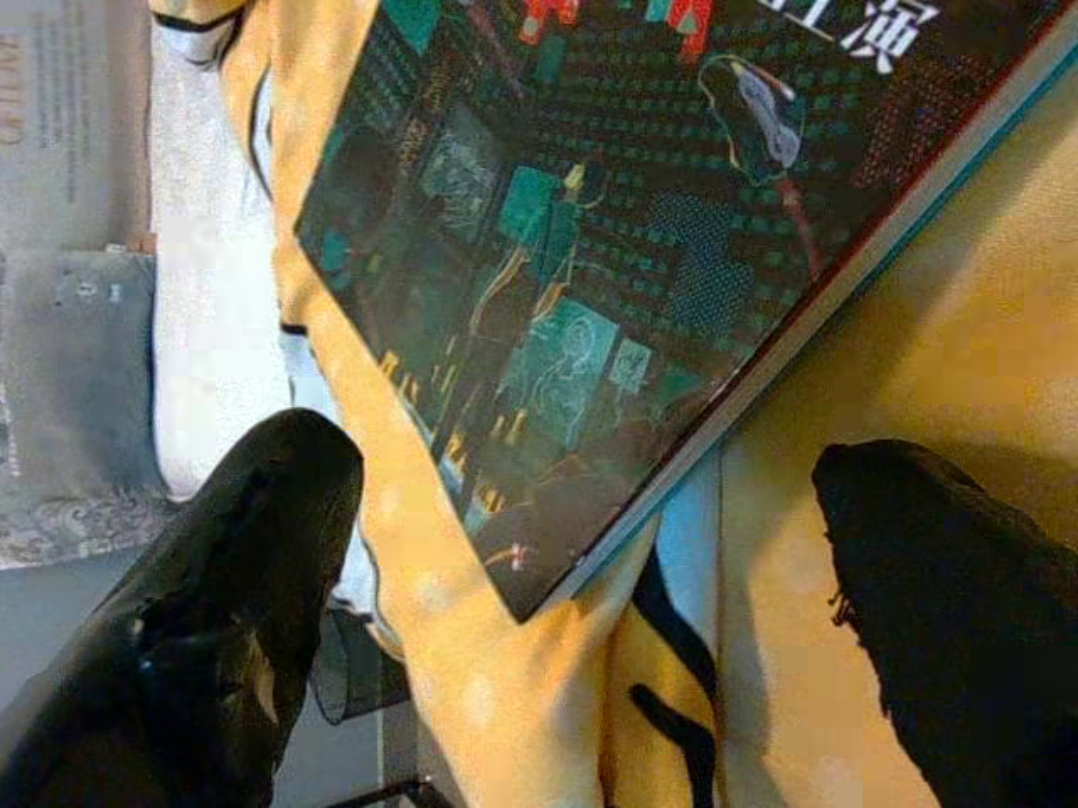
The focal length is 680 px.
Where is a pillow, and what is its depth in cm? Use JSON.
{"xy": [80, 480], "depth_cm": 100.2}
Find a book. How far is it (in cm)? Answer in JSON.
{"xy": [585, 214], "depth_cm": 12.8}
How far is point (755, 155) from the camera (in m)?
0.10
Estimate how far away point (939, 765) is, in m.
0.07
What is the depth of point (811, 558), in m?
0.11
